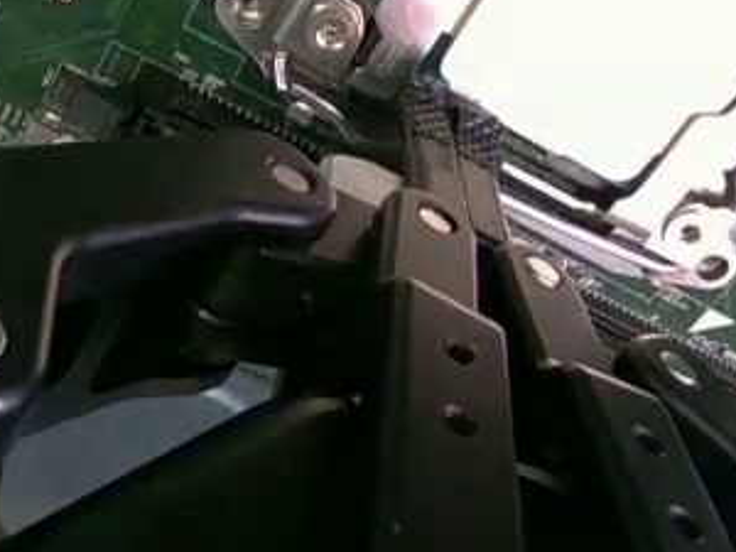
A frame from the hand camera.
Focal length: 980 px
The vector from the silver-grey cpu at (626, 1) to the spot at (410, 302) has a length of 6.9 cm.
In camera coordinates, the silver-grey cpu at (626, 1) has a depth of 13.9 cm.
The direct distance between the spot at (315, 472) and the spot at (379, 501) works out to 1.2 cm.
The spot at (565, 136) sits 15.1 cm from the camera.
